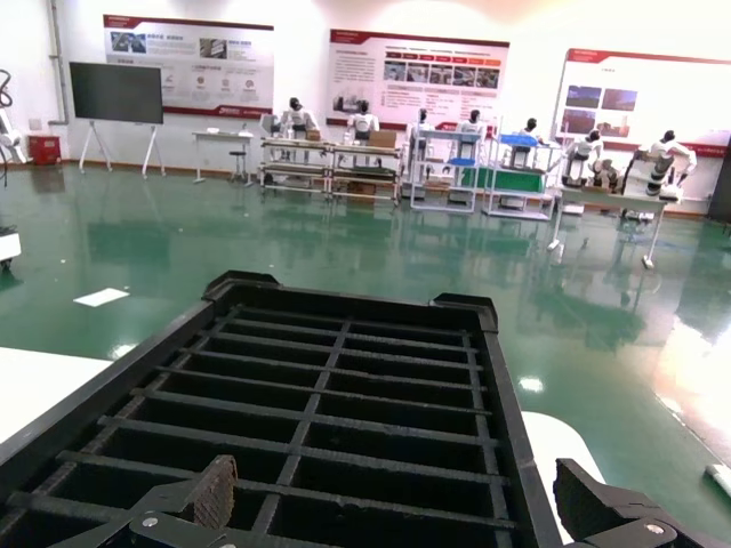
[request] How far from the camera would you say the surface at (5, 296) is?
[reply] The surface at (5, 296) appears at a camera distance of 253.9 cm.
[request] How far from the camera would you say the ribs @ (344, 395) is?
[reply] The ribs @ (344, 395) appears at a camera distance of 39.0 cm.
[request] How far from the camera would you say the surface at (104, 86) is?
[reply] The surface at (104, 86) appears at a camera distance of 646.3 cm.
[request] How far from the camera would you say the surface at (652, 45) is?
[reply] The surface at (652, 45) appears at a camera distance of 617.5 cm.
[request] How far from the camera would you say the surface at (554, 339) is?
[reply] The surface at (554, 339) appears at a camera distance of 269.8 cm.
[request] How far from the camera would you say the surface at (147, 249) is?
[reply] The surface at (147, 249) appears at a camera distance of 357.6 cm.
